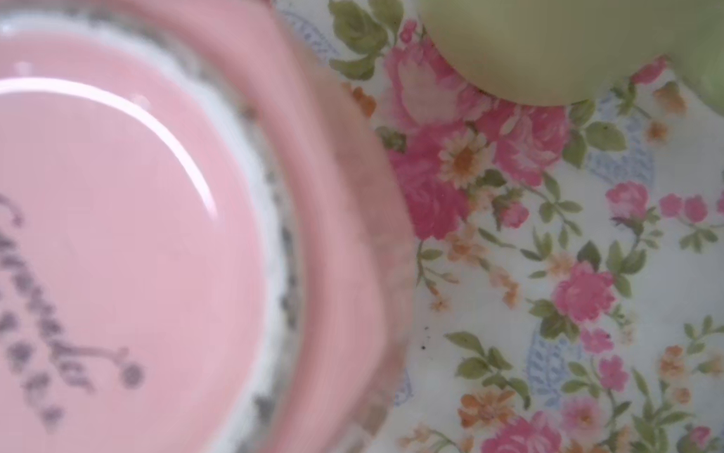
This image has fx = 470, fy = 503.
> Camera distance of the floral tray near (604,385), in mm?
157 millimeters
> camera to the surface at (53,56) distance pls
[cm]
4.6 centimeters
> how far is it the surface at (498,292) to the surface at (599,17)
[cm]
7.2 centimeters
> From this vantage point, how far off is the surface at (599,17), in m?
0.121 meters
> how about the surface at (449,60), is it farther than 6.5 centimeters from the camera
Yep
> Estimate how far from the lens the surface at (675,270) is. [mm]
163 millimeters
